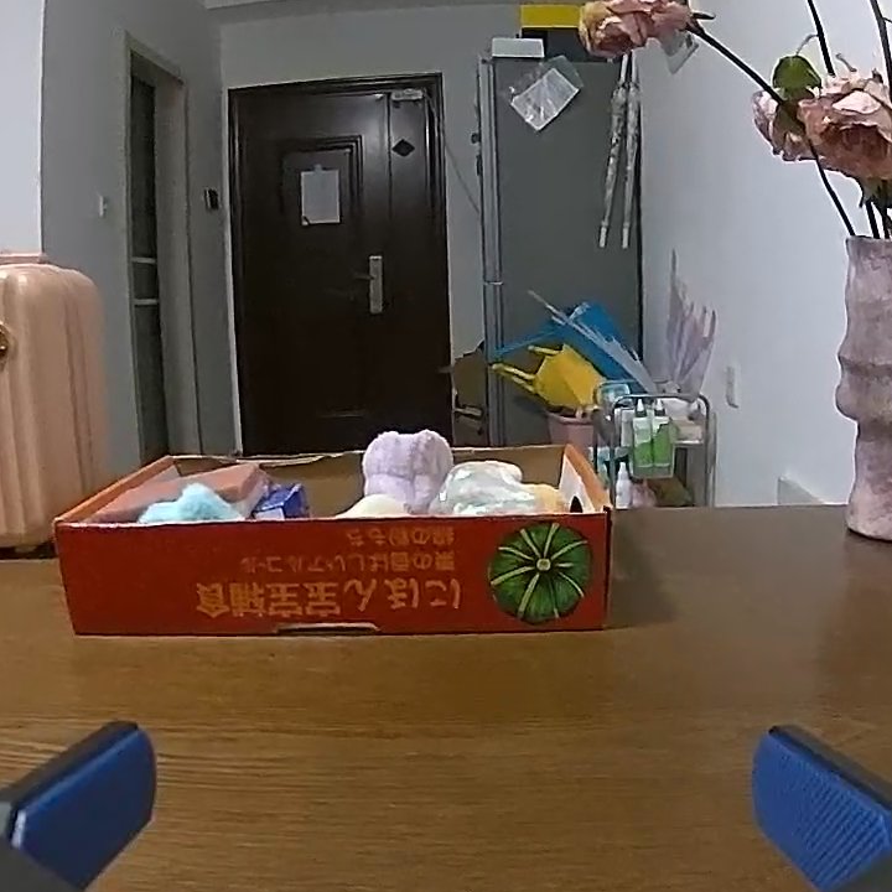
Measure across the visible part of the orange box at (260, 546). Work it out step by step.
Real size ~ 32.8 cm
Edges: (58, 553), (610, 536)
Size in pixels = sqrt((610 - 58)**2 + (553 - 536)**2) = 552 px
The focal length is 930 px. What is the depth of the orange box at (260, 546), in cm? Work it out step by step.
Distance from the camera = focal length * real size / size in pixels = 930 * 32.8 / 552 = 55.3 cm
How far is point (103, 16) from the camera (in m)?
3.04
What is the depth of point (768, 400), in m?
1.79
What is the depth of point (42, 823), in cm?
9.4
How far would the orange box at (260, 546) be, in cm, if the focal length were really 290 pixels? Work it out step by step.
Distance from the camera = focal length * real size / size in pixels = 290 * 32.8 / 552 = 17.2 cm
